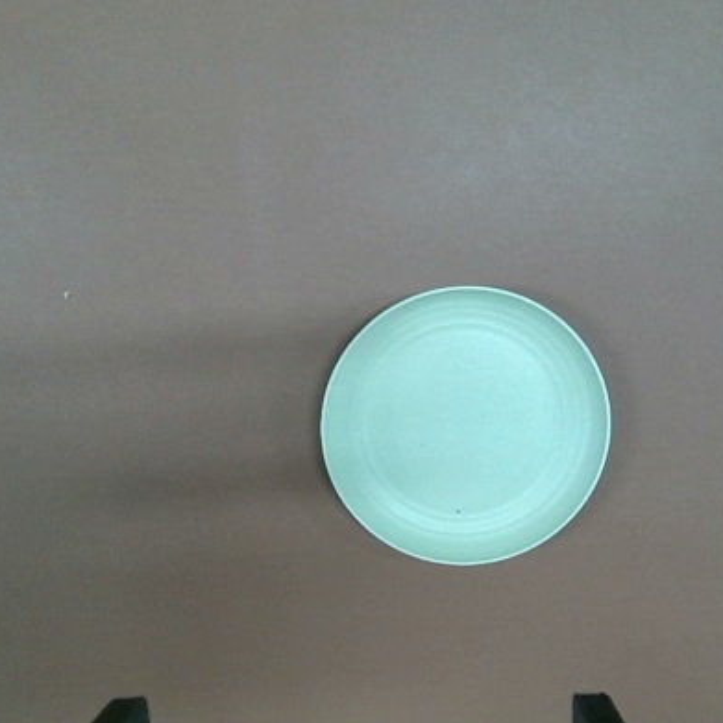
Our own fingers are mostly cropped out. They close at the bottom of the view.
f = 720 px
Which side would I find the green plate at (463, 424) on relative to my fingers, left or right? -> right
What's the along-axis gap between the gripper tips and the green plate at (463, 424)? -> around 417 mm
